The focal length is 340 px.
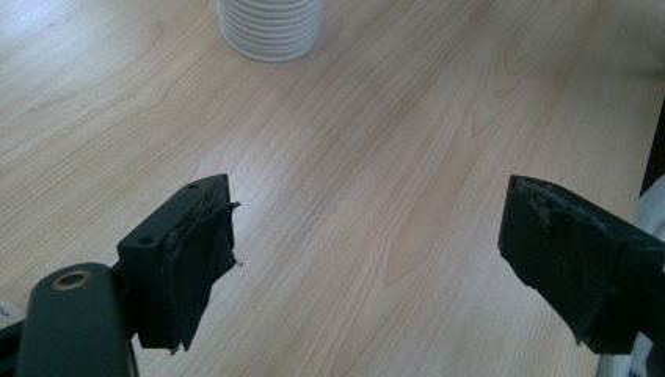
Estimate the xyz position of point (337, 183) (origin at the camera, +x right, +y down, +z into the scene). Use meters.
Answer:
(0.003, -0.004, 0.211)

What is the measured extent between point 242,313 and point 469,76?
9.27 inches

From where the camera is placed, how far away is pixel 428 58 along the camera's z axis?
26.6cm

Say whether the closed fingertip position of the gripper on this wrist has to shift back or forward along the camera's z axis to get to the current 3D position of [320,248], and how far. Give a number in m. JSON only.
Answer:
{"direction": "forward", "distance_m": 0.079}

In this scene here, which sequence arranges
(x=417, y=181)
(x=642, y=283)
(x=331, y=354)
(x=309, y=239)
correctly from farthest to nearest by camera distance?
(x=417, y=181)
(x=309, y=239)
(x=331, y=354)
(x=642, y=283)

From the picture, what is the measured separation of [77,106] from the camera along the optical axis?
20.1 centimetres

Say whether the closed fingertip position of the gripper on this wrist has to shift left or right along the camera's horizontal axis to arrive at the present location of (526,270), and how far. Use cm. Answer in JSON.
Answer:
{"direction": "right", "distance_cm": 3.6}

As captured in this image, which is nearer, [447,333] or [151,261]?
[151,261]

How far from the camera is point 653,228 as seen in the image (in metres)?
0.229

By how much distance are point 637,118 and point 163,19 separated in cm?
38.0

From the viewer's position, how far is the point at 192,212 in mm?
75

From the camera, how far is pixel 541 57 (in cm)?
29.1

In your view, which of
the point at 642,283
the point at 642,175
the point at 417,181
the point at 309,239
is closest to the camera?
the point at 642,283

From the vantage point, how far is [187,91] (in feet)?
0.713

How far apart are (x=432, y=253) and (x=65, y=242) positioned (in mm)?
198

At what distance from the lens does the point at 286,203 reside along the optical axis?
0.656ft

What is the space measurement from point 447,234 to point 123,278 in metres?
0.184

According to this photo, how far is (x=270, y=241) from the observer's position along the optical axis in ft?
0.623

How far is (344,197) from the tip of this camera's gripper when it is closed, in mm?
95

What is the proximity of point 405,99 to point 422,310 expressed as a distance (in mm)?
143

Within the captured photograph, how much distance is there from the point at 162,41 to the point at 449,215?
0.223 metres

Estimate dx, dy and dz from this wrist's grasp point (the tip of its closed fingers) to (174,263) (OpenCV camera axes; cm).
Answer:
(-4.0, 0.7, -4.8)

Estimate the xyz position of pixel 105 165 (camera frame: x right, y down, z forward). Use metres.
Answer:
(-0.127, -0.013, 0.190)

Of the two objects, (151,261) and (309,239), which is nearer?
(151,261)

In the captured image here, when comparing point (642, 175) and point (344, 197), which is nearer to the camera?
point (344, 197)

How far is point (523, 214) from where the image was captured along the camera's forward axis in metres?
0.078

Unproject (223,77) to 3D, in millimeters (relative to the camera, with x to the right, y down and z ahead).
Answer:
(-73, -74, 226)
